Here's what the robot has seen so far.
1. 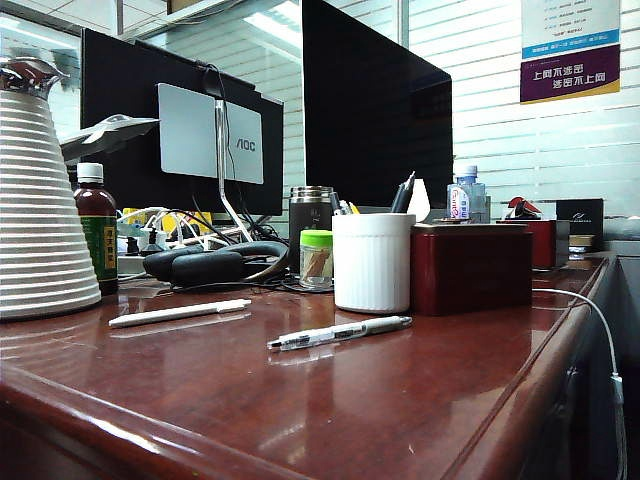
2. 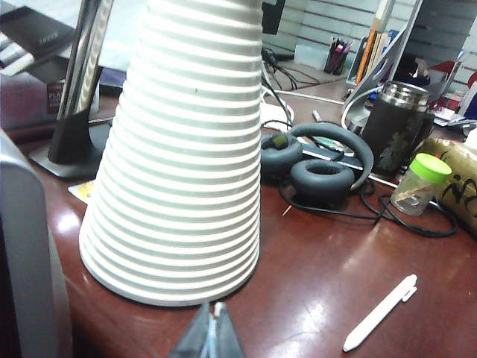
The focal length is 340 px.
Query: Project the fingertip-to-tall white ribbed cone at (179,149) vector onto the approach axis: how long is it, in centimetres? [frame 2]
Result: ~15 centimeters
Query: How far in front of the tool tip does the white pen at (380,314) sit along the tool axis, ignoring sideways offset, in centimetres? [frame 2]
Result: ~14 centimeters
